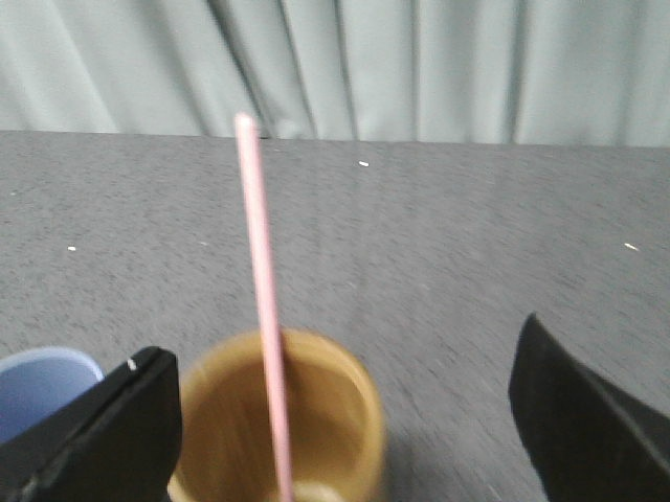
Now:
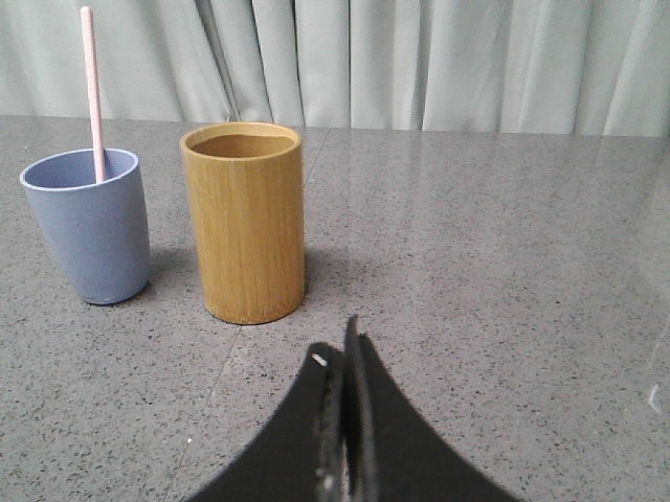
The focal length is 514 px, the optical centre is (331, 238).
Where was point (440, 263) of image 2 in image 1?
hidden
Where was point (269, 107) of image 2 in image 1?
[309, 118]
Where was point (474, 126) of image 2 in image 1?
[590, 137]
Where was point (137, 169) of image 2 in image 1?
hidden
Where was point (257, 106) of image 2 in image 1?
[293, 117]
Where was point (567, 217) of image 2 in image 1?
out of view
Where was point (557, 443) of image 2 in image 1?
out of view
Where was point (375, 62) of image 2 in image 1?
[452, 58]
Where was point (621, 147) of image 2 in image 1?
out of view
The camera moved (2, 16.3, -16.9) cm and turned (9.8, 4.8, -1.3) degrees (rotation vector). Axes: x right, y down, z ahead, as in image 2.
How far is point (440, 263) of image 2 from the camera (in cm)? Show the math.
Same point in image 1: hidden, so can't triangulate
Depth by eye ≈ 45.4 cm
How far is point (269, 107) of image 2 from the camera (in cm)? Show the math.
Same point in image 1: (309, 118)
Lens distortion: small
Without the rotation = (309, 118) rotated by (-9.8, -4.8, 1.3) degrees = (268, 207)
Disparity in y = 207 - 107 = 100 px
Pixels from centre = 207 - 238 = -31 px
Depth = (focal length * move down - pixels from centre * move ahead) / disparity = (514 * 16.3 - (-31) * (-16.9)) / 100 = (8378.2 - 523.9) / 100 = 7854.3 / 100 = 78.5 cm
